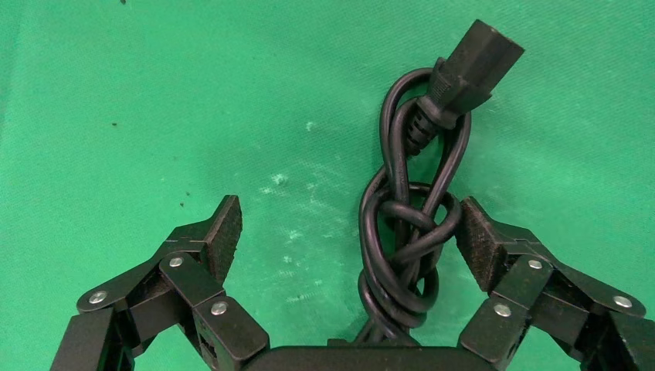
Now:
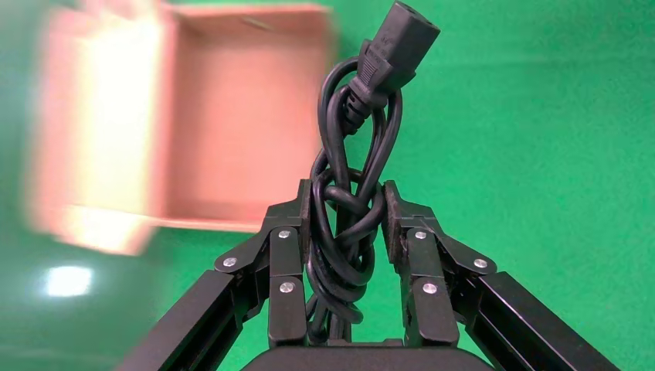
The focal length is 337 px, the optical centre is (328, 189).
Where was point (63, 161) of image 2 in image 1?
out of view
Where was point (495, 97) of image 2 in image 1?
out of view
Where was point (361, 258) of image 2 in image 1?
on the gripper
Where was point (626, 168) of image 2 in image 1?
out of view
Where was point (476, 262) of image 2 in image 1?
on the gripper
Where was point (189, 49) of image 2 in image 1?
out of view
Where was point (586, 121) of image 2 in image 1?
out of view
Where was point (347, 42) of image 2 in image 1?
out of view
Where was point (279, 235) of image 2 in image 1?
on the gripper
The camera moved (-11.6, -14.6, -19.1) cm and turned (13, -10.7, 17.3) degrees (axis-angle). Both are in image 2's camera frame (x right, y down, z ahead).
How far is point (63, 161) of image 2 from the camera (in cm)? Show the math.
Match in image 1: out of view, so can't triangulate
Estimated depth ≈ 46.9 cm
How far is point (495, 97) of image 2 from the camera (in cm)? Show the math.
Match in image 1: out of view, so can't triangulate
Estimated depth ≈ 36.2 cm
